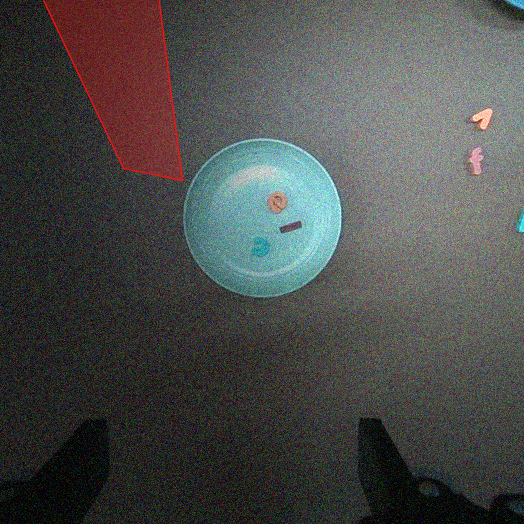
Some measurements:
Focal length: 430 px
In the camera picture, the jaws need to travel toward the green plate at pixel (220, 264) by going up.
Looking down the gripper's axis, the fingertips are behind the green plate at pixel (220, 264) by 391 mm.
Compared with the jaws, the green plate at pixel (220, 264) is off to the left.
